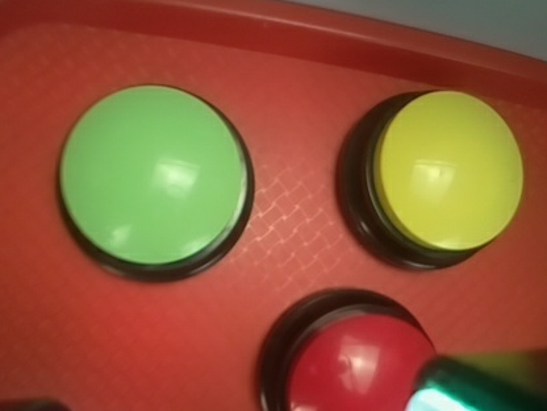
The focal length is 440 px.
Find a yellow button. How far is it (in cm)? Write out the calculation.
Pixel: (447, 161)
Opposite edges: (448, 91), (448, 249)
Apparent size = 249 − 91 = 158 px
Physical size ≈ 6.8 cm
Distance from the camera = focal length × physical size / apparent size = 440 × 6.8 / 158 = 18.9 cm
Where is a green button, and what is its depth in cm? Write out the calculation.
Pixel: (154, 174)
Opposite edges: (62, 163), (246, 189)
Apparent size = √((246 − 62)² + (189 − 163)²) = 186 px
Physical size ≈ 7.2 cm
Distance from the camera = focal length × physical size / apparent size = 440 × 7.2 / 186 = 17.0 cm
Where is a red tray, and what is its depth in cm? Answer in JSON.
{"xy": [5, 312], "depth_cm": 19.0}
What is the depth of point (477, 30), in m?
0.19
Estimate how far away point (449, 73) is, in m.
0.21
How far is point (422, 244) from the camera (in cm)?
18.6
